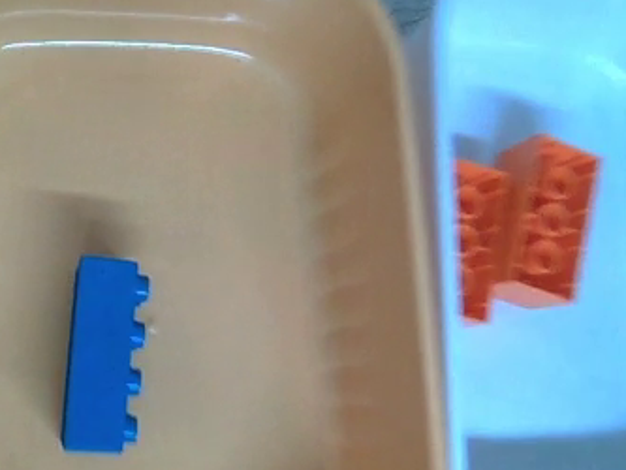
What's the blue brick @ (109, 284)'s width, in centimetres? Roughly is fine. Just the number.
2
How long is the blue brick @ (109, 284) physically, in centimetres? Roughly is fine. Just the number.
6
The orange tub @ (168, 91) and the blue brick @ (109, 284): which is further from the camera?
orange tub
